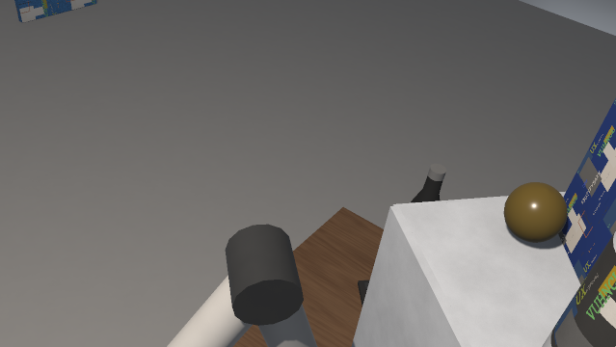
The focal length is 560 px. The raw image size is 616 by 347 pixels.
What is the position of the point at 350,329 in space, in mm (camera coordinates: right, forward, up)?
(75, 972, -273)

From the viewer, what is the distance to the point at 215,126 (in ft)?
9.112

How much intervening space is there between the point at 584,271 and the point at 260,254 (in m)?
0.336

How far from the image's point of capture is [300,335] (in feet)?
1.862

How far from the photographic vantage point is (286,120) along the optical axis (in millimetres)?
2895

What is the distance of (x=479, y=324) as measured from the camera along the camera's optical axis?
20.08 inches

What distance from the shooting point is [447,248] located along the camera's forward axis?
0.587 metres

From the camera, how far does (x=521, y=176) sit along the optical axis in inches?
108.39

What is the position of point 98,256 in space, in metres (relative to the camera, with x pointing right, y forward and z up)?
(-0.740, 2.049, -0.298)

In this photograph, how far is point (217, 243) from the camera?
2.163 meters

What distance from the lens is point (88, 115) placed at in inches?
107.33

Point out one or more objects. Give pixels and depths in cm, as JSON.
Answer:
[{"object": "ball", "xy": [535, 212], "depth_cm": 56.8}]
